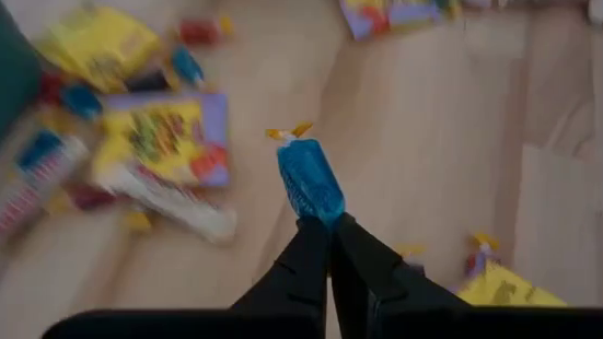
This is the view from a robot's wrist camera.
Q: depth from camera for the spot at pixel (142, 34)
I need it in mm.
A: 270
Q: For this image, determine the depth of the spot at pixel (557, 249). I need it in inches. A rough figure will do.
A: 8
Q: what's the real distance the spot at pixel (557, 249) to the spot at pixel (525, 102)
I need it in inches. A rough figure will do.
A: 4
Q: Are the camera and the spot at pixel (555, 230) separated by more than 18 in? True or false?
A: false
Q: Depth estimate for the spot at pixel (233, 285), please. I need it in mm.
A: 197
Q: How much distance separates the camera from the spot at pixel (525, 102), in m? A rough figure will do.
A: 0.26
